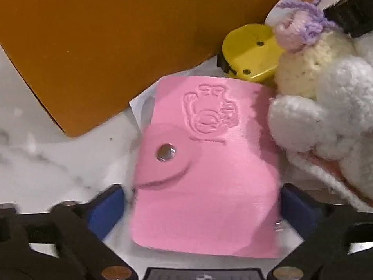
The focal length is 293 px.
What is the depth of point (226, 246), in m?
0.122
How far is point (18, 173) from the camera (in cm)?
16.7
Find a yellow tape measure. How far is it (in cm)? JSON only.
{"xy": [249, 52], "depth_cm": 18.7}
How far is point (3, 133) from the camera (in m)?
0.184
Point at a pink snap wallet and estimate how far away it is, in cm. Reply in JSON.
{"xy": [203, 162], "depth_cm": 13.9}
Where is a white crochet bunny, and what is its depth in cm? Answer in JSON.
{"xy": [352, 111], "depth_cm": 11.0}
